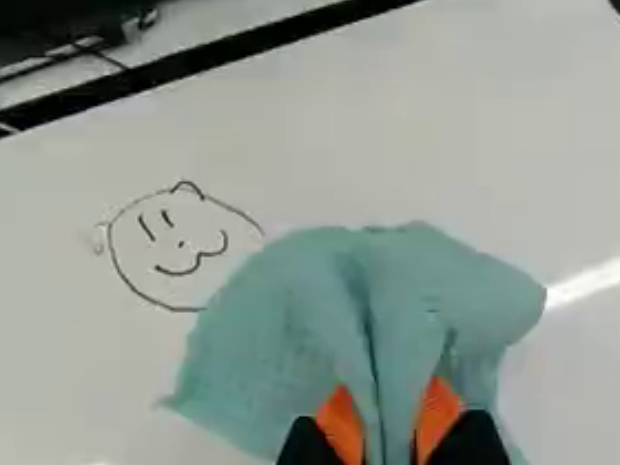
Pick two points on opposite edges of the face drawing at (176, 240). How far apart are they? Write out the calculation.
Physical size ≈ 8.6 cm
Endpoints: (132, 291), (215, 197)
Apparent size = √((215 − 132)² + (291 − 197)²) = 125 px
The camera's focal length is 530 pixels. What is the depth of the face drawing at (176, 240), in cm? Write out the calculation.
Depth = focal length × physical size / apparent size = 530 × 8.6 / 125 = 36.5 cm
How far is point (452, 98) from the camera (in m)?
0.404
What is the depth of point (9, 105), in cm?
41.9
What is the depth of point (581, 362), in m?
0.296
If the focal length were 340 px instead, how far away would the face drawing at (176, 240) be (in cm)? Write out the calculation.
Depth = focal length × physical size / apparent size = 340 × 8.6 / 125 = 23.4 cm
